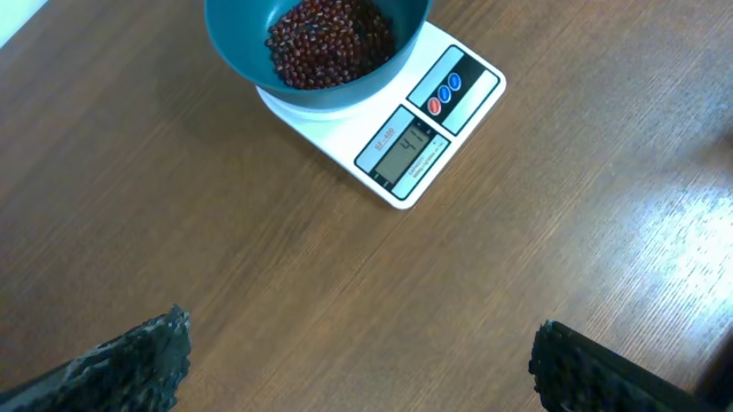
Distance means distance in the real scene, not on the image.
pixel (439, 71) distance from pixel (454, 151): 7.4 cm
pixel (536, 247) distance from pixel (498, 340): 8.2 cm
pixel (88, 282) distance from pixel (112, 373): 36.0 cm
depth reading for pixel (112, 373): 6.8 cm
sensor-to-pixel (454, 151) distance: 32.0 cm
